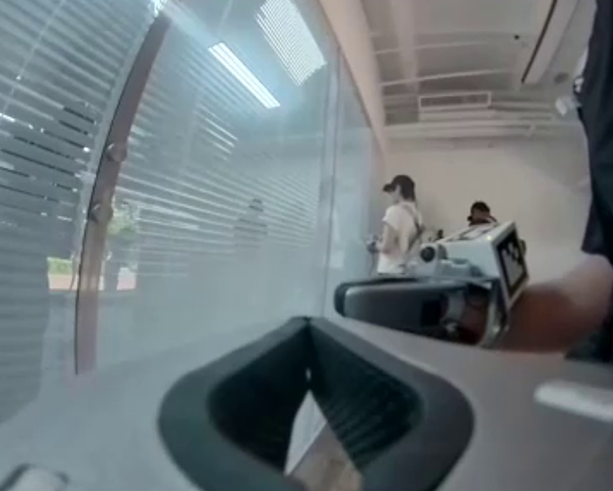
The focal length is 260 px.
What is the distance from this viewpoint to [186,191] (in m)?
0.51

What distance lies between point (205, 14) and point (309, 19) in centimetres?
80.4

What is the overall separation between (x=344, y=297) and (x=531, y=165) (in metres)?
4.13

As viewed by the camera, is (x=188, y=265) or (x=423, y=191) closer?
(x=188, y=265)

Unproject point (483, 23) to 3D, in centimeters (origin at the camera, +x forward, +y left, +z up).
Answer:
(183.4, -197.8, 226.6)

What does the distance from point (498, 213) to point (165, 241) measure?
12.244 feet

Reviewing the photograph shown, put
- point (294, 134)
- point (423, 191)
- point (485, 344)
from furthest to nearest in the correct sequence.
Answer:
point (423, 191) > point (294, 134) > point (485, 344)

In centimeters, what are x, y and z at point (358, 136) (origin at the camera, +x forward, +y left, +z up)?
(191.5, -42.0, 85.5)

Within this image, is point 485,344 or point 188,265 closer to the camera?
point 485,344

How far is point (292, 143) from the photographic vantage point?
93.3cm

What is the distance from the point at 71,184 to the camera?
0.991 ft

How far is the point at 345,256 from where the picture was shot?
168.0 cm

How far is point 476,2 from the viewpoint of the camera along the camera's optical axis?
1619 millimetres

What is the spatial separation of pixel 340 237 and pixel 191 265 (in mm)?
1119

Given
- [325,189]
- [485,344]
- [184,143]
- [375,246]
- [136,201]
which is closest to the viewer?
[485,344]

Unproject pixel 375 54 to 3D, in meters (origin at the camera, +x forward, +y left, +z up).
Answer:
(2.646, -0.908, 2.365)

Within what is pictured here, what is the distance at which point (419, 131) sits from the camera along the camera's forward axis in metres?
3.15

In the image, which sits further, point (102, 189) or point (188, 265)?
point (188, 265)

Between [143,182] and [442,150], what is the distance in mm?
3825

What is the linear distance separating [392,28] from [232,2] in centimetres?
272.1

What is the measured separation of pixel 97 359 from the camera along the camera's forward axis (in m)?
0.36

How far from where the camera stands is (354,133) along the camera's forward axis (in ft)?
5.88

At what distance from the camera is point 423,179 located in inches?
131.98
